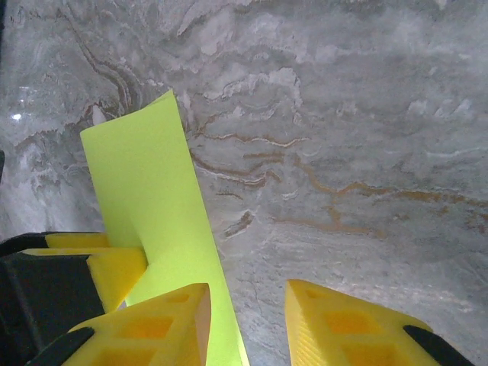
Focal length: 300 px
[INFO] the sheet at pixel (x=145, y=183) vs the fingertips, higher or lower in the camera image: higher
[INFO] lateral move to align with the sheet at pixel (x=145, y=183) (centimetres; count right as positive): -6.5
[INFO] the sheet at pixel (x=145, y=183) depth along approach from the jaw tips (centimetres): 10.5
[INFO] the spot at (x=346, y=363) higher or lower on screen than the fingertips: lower
